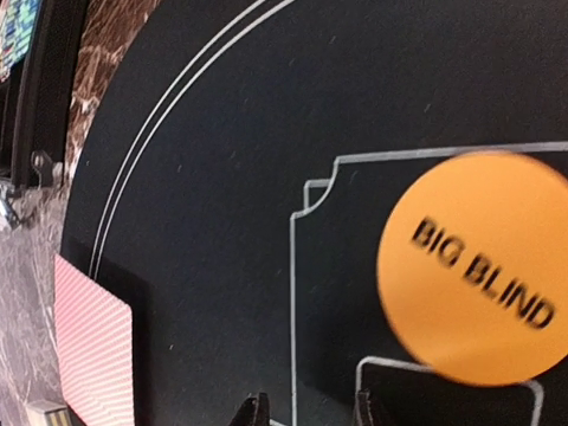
the orange disc located at <490, 268> depth from viewpoint - 7.4 centimetres
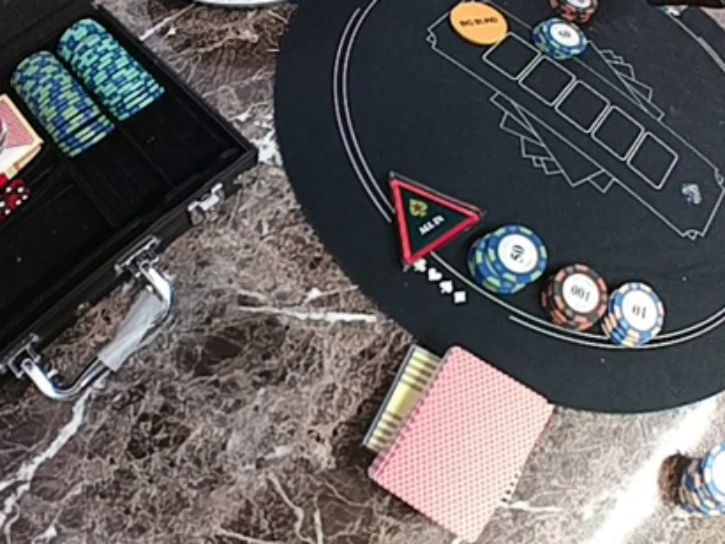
the red triangle marker located at <431, 218> depth from viewpoint - 39.8 centimetres
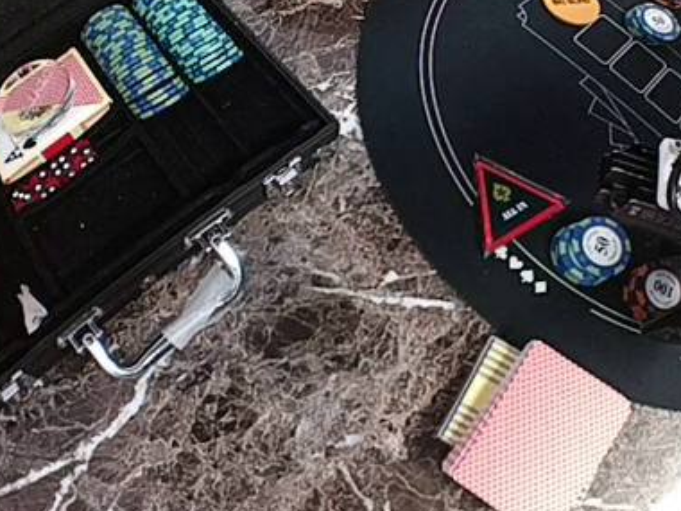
the point at <206, 72> depth from viewpoint - 38.5 centimetres
